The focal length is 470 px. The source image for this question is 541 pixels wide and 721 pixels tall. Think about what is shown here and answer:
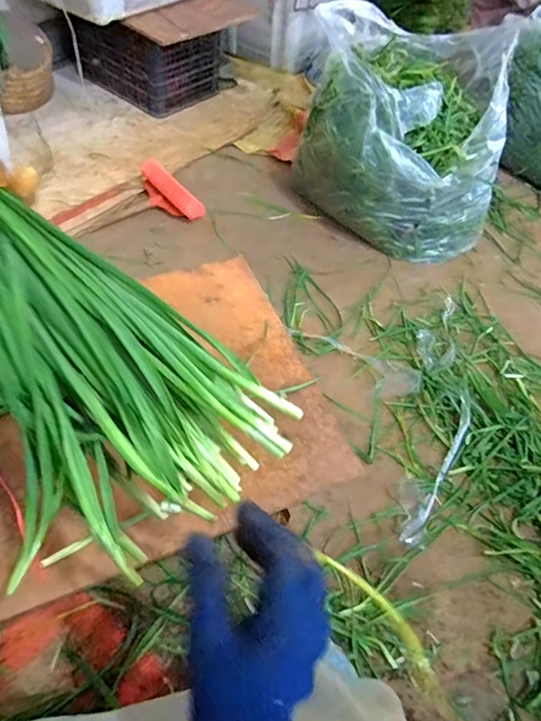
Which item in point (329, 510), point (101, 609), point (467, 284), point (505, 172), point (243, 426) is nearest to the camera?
point (243, 426)

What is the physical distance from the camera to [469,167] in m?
1.122

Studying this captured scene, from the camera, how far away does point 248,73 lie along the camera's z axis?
6.018 ft

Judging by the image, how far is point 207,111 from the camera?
1643 millimetres

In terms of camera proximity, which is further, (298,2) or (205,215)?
(298,2)

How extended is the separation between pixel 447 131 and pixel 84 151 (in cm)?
102.0

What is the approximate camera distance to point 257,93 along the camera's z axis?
5.570 feet

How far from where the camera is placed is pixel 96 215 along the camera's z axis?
1.273 metres

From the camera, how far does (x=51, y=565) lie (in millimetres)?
464

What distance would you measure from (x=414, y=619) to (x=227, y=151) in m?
1.360

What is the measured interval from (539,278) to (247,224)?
817 mm

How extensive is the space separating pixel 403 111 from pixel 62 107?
1159 millimetres

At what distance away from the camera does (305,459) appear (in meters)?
0.568

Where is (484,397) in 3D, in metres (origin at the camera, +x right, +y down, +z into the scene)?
(0.467, 0.081, 1.040)

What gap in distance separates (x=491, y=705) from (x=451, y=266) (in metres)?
0.979

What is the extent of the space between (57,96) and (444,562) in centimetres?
180.6

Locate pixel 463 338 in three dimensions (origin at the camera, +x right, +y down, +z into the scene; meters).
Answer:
(0.463, -0.053, 1.143)

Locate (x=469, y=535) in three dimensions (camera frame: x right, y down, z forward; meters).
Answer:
(0.365, 0.321, 0.878)

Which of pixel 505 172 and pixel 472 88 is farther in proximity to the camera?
pixel 505 172

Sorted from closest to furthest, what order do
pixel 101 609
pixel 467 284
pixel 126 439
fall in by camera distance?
pixel 126 439 → pixel 101 609 → pixel 467 284

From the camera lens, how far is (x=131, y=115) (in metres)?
1.571

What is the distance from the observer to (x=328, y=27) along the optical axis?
3.468ft

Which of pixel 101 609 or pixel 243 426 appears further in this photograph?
pixel 101 609
